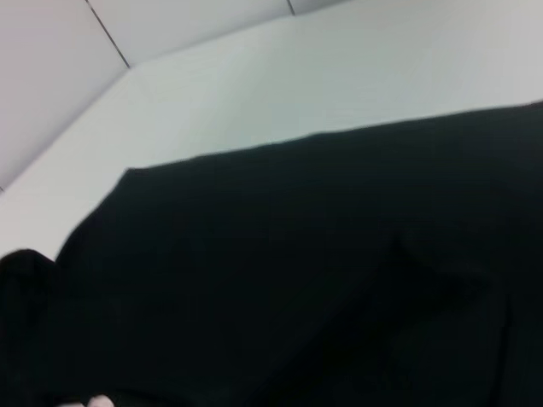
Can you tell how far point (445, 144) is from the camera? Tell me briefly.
Estimated at 445mm.
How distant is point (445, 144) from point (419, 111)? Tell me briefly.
Around 84mm.
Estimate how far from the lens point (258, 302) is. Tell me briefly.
About 400mm from the camera.
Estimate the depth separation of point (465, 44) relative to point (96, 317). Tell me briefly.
Point (465, 44) is farther by 105mm.
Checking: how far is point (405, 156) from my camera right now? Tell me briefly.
456mm from the camera.
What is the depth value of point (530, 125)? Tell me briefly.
Point (530, 125) sits about 418mm away.
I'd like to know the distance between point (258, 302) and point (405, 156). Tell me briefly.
Best guess: 184mm.
